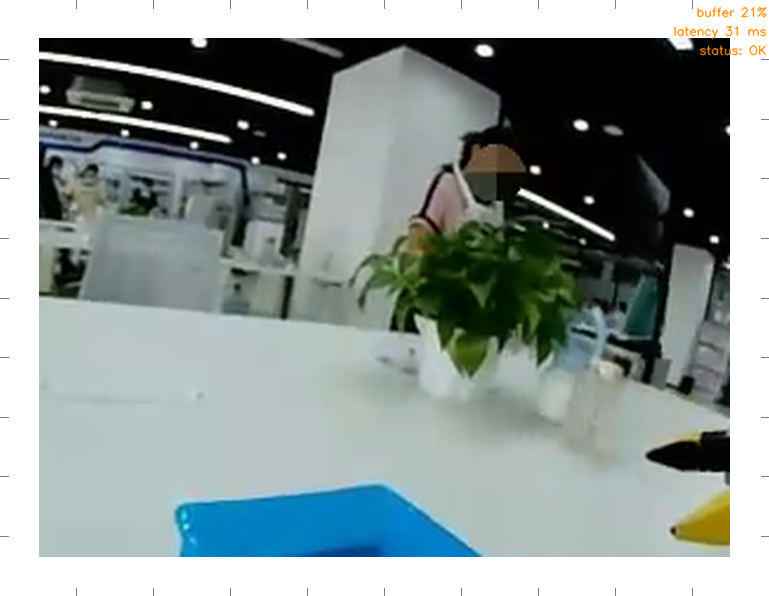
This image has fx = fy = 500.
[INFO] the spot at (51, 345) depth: 61.6 centimetres.
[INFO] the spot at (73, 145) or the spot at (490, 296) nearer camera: The spot at (490, 296).
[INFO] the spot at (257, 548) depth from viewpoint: 29.1 centimetres.
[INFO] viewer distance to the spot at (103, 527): 28.2 centimetres.
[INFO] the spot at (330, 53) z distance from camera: 366.5 centimetres.
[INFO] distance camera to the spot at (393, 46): 346.2 centimetres.
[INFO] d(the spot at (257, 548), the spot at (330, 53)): 400.1 centimetres.
